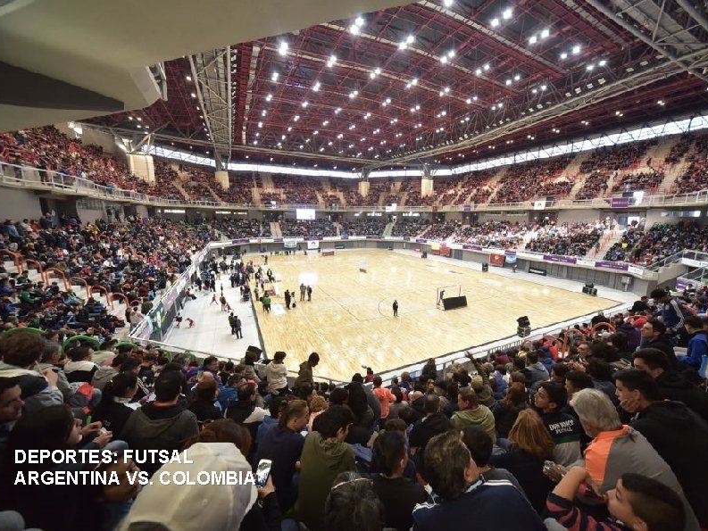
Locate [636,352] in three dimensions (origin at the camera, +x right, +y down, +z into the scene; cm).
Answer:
(292, 91, 306)

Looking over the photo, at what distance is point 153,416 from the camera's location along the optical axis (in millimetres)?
2462

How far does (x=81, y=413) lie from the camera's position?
9.37 feet

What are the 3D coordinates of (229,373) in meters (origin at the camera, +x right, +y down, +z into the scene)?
(-2.56, 2.22, 6.02)

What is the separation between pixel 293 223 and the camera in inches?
1855

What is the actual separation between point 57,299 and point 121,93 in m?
7.45

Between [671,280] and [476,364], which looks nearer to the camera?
[476,364]

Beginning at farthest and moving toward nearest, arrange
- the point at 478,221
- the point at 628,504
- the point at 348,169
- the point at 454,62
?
the point at 348,169 > the point at 478,221 > the point at 454,62 > the point at 628,504

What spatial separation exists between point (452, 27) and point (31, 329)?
18.2 metres

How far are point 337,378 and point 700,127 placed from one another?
122ft

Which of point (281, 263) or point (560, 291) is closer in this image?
point (560, 291)

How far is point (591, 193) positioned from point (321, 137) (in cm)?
2836

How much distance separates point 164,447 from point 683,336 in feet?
27.5

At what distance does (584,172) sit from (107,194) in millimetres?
42677

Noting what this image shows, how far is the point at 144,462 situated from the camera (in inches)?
90.3

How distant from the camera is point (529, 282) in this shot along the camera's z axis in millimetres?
25857

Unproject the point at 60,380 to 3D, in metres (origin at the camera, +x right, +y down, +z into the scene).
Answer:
(-3.46, 1.36, 3.45)

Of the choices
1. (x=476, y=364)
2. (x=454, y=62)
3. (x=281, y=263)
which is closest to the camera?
(x=476, y=364)

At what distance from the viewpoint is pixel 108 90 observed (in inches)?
151

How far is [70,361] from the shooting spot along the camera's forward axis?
4.24m

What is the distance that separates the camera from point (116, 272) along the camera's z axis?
12.8 meters

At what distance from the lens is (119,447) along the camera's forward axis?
2.10 metres

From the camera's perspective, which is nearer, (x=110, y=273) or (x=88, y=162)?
(x=110, y=273)
